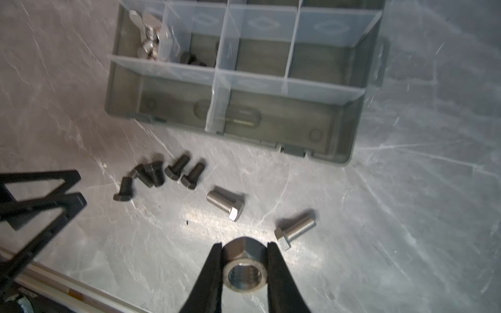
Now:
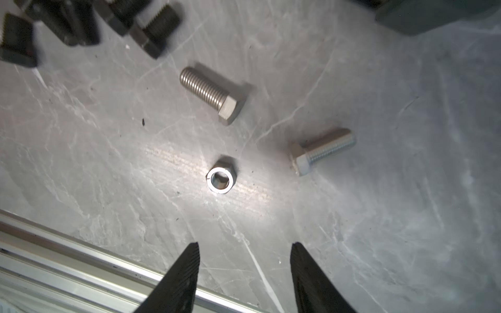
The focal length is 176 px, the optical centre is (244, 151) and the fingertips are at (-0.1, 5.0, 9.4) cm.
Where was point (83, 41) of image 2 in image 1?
[157, 184]
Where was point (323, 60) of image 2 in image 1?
[285, 175]
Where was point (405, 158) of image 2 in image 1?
[358, 228]
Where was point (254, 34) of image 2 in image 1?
[244, 167]
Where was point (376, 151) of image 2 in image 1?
[336, 226]
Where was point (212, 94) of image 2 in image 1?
[224, 204]
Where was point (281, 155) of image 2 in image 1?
[272, 234]
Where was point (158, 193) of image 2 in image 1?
[197, 269]
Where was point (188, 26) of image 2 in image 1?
[209, 168]
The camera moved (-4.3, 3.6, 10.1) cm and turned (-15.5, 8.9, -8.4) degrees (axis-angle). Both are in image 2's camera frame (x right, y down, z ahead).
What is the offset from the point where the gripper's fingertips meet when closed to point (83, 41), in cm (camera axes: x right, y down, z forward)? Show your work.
Match in image 1: (157, 184)
Lens distortion: small, but non-square pixels can throw off triangulation
Estimated depth ≈ 13.4 cm
Right of the camera ≈ -12.3 cm
Down from the camera ≈ -7.9 cm
From the fingertips = (right, down, depth) - fingertips = (-12.3, -7.9, 13.4) - (-0.1, 5.0, 9.4) = (-12.2, -12.9, 4.0) cm
Between the fingers? no
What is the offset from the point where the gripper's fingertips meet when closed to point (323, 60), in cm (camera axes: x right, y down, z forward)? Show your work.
Match in image 1: (285, 175)
Lens distortion: small, but non-square pixels can throw off triangulation
Estimated depth ≈ 13.4 cm
Right of the camera ≈ 6.0 cm
Down from the camera ≈ -6.6 cm
From the fingertips = (right, down, depth) - fingertips = (6.0, -6.6, 13.4) - (-0.1, 5.0, 9.4) = (6.1, -11.6, 4.0) cm
Between the fingers? no
